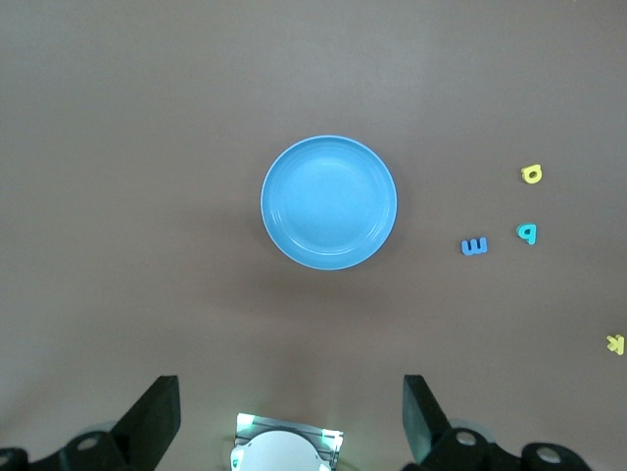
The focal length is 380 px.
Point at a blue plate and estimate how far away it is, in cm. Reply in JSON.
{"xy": [329, 190], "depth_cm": 56.7}
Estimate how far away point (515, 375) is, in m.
0.637
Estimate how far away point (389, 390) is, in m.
0.659
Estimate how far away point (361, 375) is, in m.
0.654
